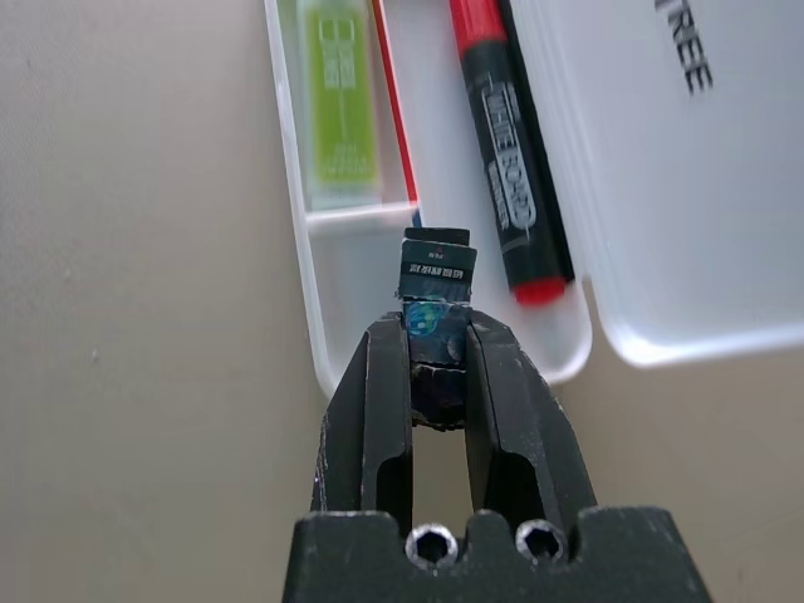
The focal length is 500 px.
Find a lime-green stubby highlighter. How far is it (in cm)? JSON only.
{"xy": [342, 153], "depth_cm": 16.0}
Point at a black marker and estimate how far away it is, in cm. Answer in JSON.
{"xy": [537, 283], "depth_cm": 15.6}
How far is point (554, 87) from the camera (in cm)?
17.0
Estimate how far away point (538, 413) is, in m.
0.086
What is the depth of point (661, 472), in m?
0.166
